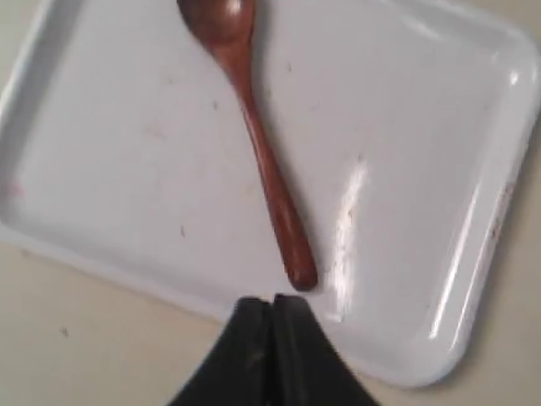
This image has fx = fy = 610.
the spot at pixel (255,24) depth = 12.8 in
the spot at pixel (327,195) depth = 12.7 in
the spot at pixel (37,106) depth = 12.5 in
the spot at pixel (445,225) depth = 12.7 in
the spot at pixel (324,349) depth = 3.7 in
the spot at pixel (515,82) depth = 12.8 in
